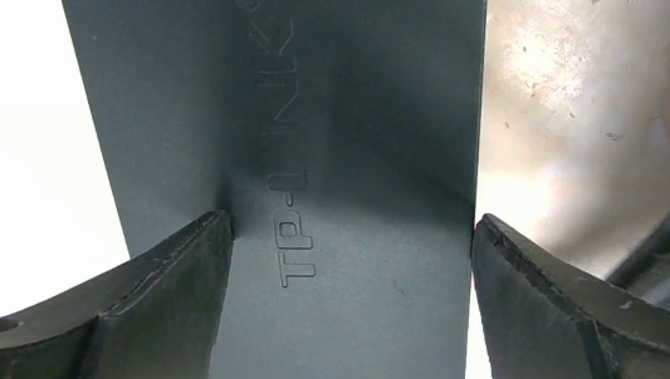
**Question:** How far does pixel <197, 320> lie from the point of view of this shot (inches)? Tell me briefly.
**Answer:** Approximately 4.8 in.

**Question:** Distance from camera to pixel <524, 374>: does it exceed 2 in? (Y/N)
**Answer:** Y

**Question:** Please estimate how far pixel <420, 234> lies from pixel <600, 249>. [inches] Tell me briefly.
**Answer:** I get 2.7 in.

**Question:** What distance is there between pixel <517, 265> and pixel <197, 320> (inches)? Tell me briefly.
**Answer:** I'd say 2.7 in.

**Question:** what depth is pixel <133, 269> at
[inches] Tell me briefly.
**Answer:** About 4.0 in from the camera.

